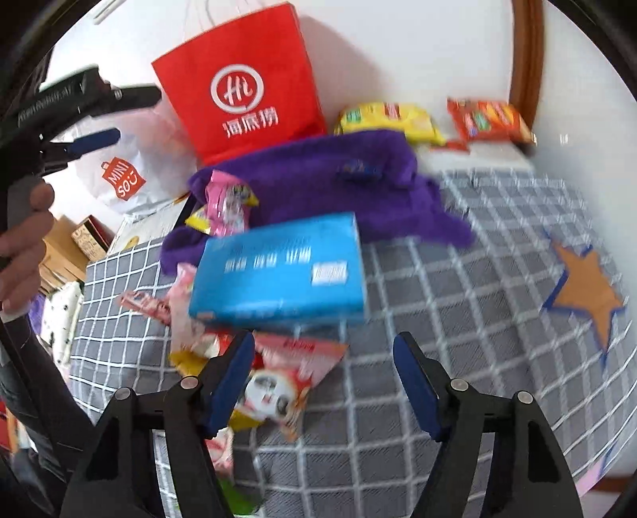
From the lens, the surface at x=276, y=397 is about 148 mm away.
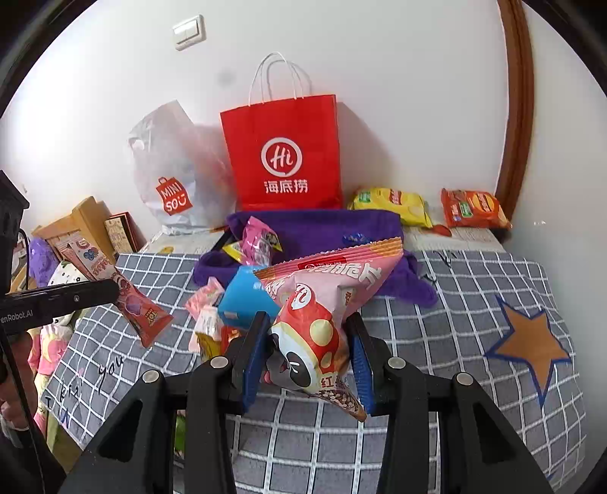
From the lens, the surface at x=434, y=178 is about 514 mm away.
